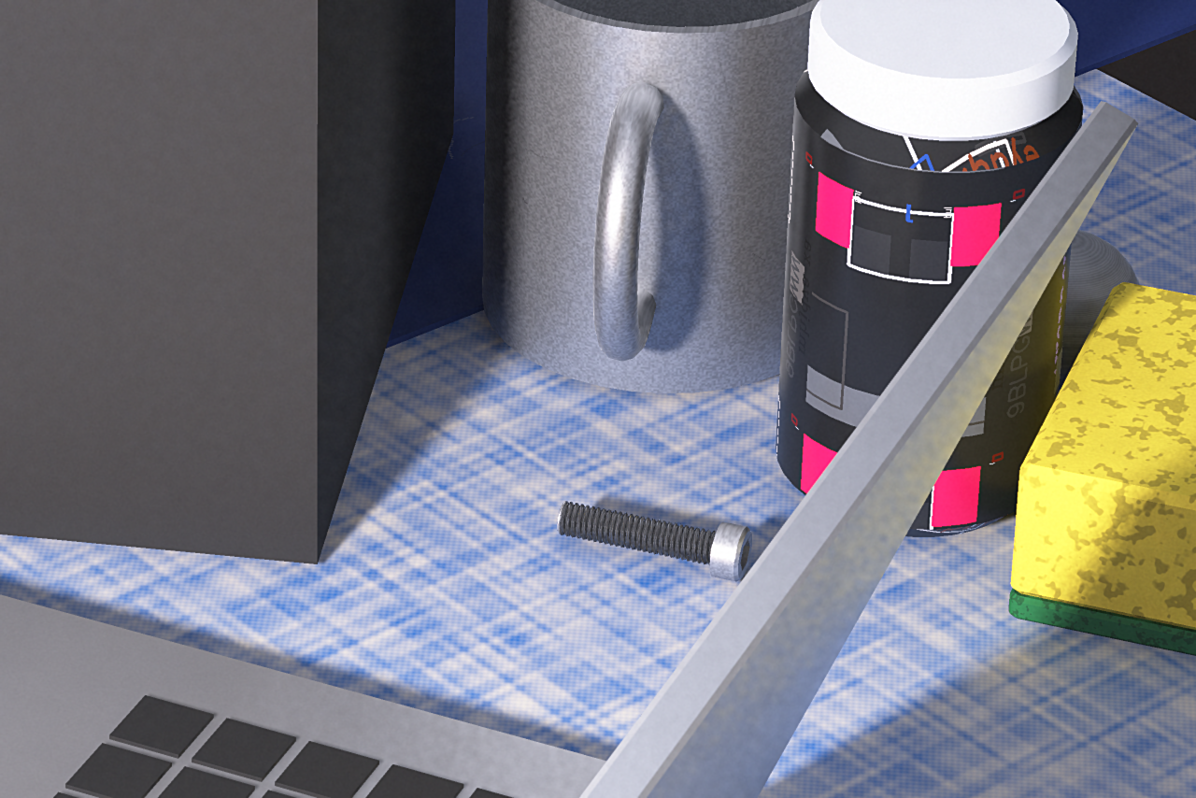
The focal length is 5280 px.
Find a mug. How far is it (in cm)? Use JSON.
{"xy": [641, 186], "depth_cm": 116.8}
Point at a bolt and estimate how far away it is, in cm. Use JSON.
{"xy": [662, 537], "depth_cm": 116.5}
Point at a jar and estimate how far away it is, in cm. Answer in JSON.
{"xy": [916, 220], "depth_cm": 113.3}
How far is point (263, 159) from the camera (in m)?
1.112
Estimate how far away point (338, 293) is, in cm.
115.8
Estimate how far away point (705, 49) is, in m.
1.182
